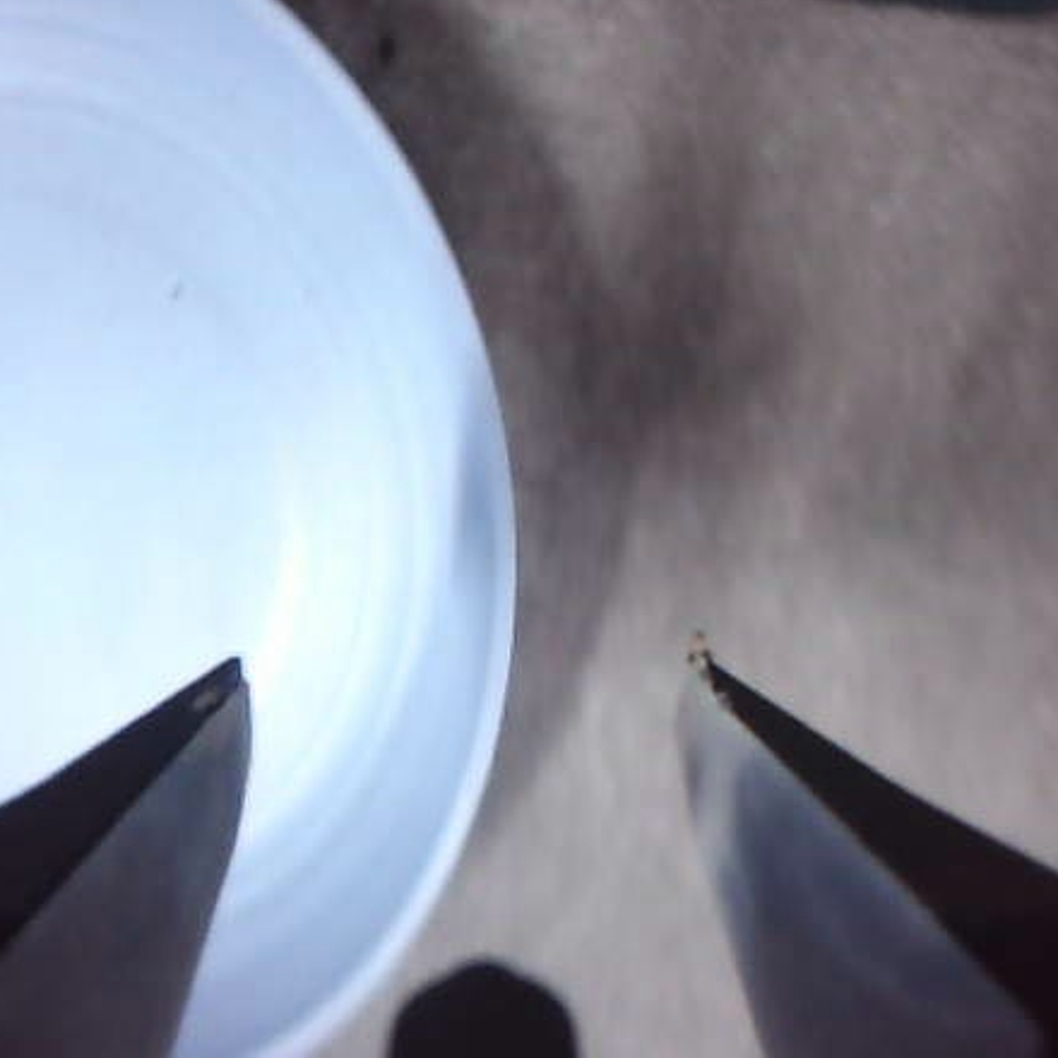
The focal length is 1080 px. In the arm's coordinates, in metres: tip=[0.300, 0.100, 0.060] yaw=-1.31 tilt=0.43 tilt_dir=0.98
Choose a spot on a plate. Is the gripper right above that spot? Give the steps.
Plate: at (92, 395)
Where the gripper would land: (563, 650)
Offset right in the picture ≈ -0.085 m
Offset up in the picture ≈ 0.040 m
Picture right, in the arm's axes = (cos(yaw), sin(yaw)) = (cos(-1.31), sin(-1.31)) = (0.258, -0.966)
Picture up, in the arm's axes = (-sin(yaw), cos(yaw)) = (0.966, 0.258)
Move = offset right × picture right + offset up × picture up = -0.085 × (0.258, -0.966) + 0.040 × (0.966, 0.258) = (0.017, 0.092) m
Target = tip + move = (0.300, 0.100) + (0.017, 0.092) = (0.317, 0.192) m
Length of the move = √(0.017² + 0.092²) = 0.094 m
Lined up (within 0.02 m)? 0.094 ≥ 0.02, so no
